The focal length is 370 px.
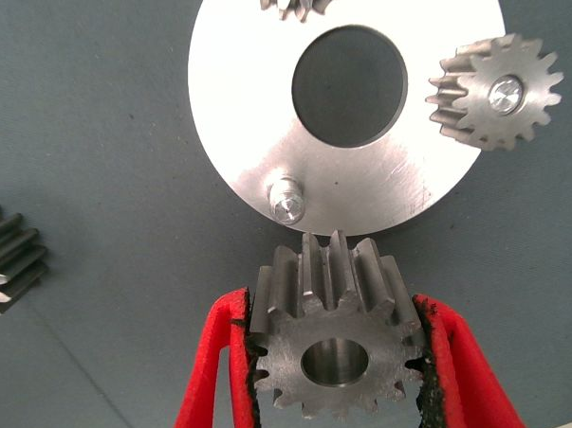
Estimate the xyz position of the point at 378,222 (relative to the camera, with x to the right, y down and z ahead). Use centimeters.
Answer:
(4.6, 0.4, 18.4)

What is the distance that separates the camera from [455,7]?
15.2 centimetres

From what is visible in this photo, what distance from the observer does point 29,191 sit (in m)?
0.179

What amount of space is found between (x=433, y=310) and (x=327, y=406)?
1.38 inches

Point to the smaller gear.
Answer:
(334, 349)

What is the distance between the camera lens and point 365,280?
8.4 centimetres

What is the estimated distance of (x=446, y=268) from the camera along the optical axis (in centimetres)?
20.3

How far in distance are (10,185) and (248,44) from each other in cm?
13.1

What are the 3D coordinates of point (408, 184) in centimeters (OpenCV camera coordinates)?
(5.9, -1.4, 17.7)

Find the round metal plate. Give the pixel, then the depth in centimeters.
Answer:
(240, 98), 16.1 centimeters

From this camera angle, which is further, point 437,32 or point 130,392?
point 130,392

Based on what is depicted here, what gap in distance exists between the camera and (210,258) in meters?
0.194

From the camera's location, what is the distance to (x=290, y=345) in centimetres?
8.1

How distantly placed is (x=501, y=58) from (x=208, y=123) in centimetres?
11.9

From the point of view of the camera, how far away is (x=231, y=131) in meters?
0.165

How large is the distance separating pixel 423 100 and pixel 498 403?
0.436 feet

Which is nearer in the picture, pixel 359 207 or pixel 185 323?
pixel 359 207

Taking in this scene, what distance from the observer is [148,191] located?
0.592 feet

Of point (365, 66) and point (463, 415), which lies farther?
point (365, 66)
